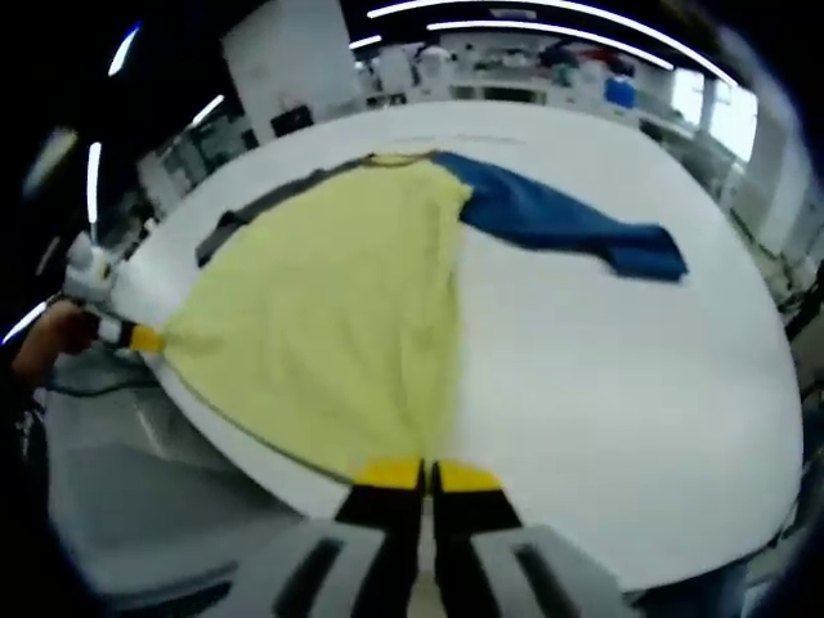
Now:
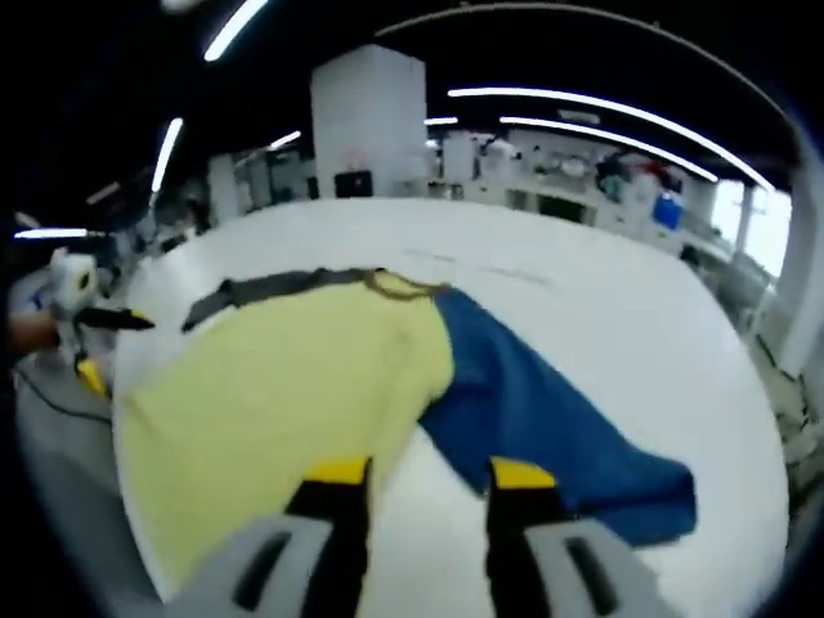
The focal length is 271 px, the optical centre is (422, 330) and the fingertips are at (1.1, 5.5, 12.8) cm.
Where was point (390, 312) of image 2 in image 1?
[400, 173]
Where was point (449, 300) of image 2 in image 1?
[443, 157]
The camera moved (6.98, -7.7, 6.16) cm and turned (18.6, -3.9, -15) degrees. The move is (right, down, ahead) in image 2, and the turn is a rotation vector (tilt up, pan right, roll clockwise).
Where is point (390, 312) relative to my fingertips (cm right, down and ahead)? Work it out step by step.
In image 1: (400, 173)
Lens distortion: large, but it mostly cancels out here
With the camera's turn undone = (400, 173) rotated by (-18.6, 3.9, 15) degrees = (446, 276)
Shift in x = 446 - 390 = 56 px
Pixels from centre = 446 - 422 = 24 px
Depth = (focal length × move right - pixels from centre × move ahead) / shift = (271 × 6.98 - 24 × 6.16) / 56 = (1891.58 - 147.84) / 56 = 1743.74 / 56 = 31.1 cm
Right of the camera = (x - centre x) × depth / focal length = (390 - 422) × 31.1 / 271 = -3.7 cm
Down from the camera = (y - centre y) × depth / focal length = (312 - 330) × 31.1 / 271 = -2.1 cm
Offset = (right, down, depth) - fingertips = (-3.7, -2.1, 31.1) - (1.1, 5.5, 12.8) = (-4.8, -7.6, 18.3) cm
Is that point where the fingertips would close? no
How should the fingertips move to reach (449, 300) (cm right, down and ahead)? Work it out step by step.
In image 1: (443, 157)
Lens distortion: too large to triangulate
Depth ≈ 32.7 cm
Right of the camera = (x - centre x) × depth / focal length = (449 - 422) × 32.7 / 271 = 3.3 cm
Down from the camera = (y - centre y) × depth / focal length = (300 - 330) × 32.7 / 271 = -3.6 cm
Offset = (right, down, depth) - fingertips = (3.3, -3.6, 32.7) - (1.1, 5.5, 12.8) = (2.2, -9.1, 19.9) cm
Is that point where the fingertips would close? no
